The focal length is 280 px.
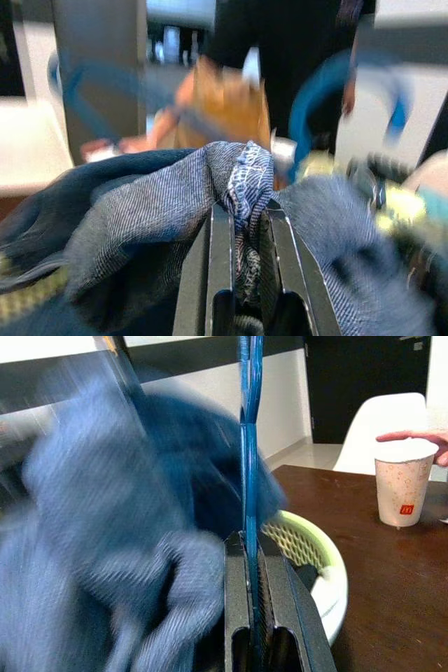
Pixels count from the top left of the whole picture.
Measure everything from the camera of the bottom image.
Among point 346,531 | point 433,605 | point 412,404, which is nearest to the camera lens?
point 433,605

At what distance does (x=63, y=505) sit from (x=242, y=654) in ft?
0.238

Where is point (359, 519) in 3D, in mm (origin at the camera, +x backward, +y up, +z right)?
(-509, -36, 243)

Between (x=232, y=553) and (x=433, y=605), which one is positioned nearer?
(x=232, y=553)

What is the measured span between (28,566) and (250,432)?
0.102 meters

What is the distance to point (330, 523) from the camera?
51.9cm

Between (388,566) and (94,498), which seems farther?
(388,566)

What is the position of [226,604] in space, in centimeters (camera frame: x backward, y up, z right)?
(-7.3, -2.7, 0.1)

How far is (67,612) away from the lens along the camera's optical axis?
0.331 ft

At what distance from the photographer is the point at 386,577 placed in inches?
14.64

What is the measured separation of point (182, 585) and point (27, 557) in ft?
0.236

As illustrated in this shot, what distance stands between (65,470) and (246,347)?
0.075 meters

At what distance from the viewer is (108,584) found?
94 mm

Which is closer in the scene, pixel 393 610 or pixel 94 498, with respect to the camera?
pixel 94 498

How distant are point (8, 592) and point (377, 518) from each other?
0.523 metres

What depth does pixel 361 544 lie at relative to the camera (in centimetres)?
44.6

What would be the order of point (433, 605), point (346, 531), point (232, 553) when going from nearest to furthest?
point (232, 553), point (433, 605), point (346, 531)

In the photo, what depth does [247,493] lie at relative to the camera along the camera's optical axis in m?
0.094

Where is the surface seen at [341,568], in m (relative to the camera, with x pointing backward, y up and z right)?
(-0.280, -0.068, 0.115)

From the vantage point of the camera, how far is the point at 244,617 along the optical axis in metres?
0.069

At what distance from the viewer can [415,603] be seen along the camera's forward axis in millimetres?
327

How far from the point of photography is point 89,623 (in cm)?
10.2

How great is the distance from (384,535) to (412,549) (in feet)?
0.156
